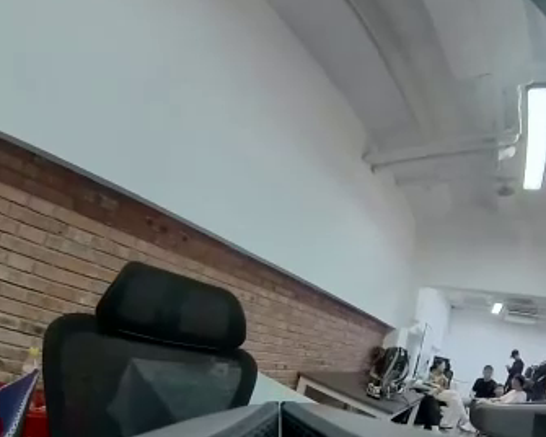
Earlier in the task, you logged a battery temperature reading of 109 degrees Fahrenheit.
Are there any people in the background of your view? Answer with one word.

Yes

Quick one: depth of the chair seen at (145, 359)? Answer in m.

0.43

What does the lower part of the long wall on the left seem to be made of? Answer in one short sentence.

It seems to be made of brick.

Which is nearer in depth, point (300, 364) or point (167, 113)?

point (167, 113)

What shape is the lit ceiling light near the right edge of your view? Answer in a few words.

A long, thin rectangle.

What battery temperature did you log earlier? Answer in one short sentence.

I logged a battery temperature of 109 degrees Fahrenheit.

